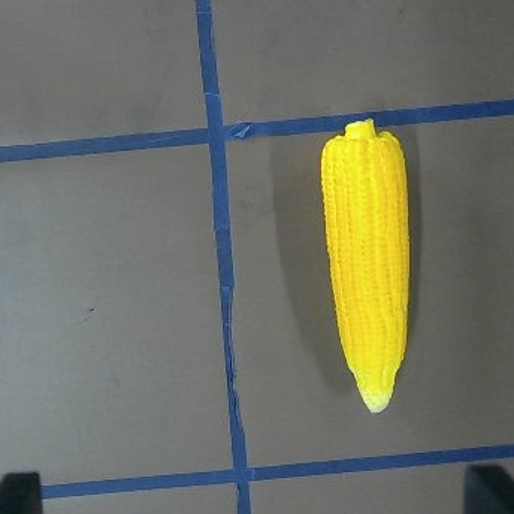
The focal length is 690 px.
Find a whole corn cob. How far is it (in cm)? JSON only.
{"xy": [362, 162], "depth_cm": 41.0}
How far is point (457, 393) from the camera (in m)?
0.48
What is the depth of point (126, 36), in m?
0.44
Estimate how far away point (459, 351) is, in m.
0.48
